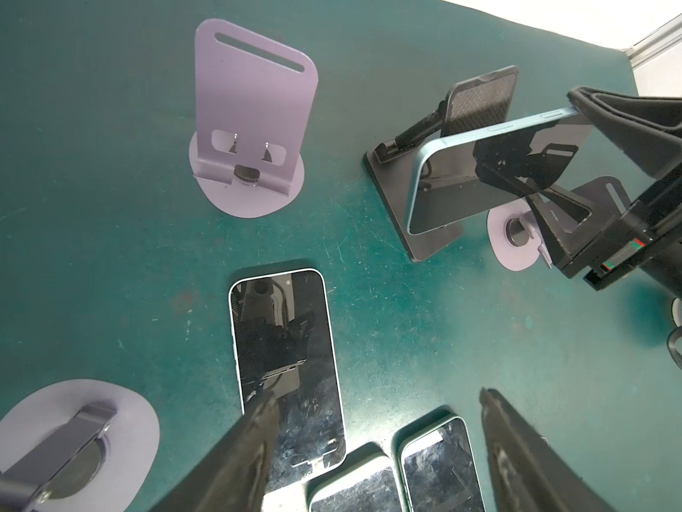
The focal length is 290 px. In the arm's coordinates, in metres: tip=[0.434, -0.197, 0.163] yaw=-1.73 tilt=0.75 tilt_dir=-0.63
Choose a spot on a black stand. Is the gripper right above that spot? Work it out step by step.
Black stand: at (475, 105)
Spot straight below the gripper: (302, 350)
Offset right in the image ≈ 0.085 m
Offset up in the image ≈ 0.149 m
Image right, in the arm's axes = (cos(yaw), sin(yaw)) = (cos(-1.73), sin(-1.73)) = (-0.159, -0.987)
Image up, in the arm's axes = (-sin(yaw), cos(yaw)) = (0.987, -0.159)
Move = offset right · image right + offset up · image up = 0.085 · (-0.159, -0.987) + 0.149 · (0.987, -0.159) = (0.134, -0.108) m
New position = tip + move = (0.434, -0.197) + (0.134, -0.108) = (0.568, -0.305) m
Distance to move = √(0.134² + (-0.108)²) = 0.172 m
Lined up (within 0.02 m)? 0.172 ≥ 0.02, so no
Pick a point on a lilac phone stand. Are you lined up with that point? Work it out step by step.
Lilac phone stand: at (256, 79)
Spot straight below the gripper: (302, 350)
Offset right in the image ≈ -0.044 m
Offset up in the image ≈ 0.140 m
Image right, in the arm's axes = (cos(yaw), sin(yaw)) = (cos(-1.73), sin(-1.73)) = (-0.159, -0.987)
Image up, in the arm's axes = (-sin(yaw), cos(yaw)) = (0.987, -0.159)
Move = offset right · image right + offset up · image up = -0.044 · (-0.159, -0.987) + 0.140 · (0.987, -0.159) = (0.145, 0.021) m
New position = tip + move = (0.434, -0.197) + (0.145, 0.021) = (0.579, -0.176) m
Distance to move = √(0.145² + 0.021²) = 0.147 m
Lined up (within 0.02 m)? 0.147 ≥ 0.02, so no
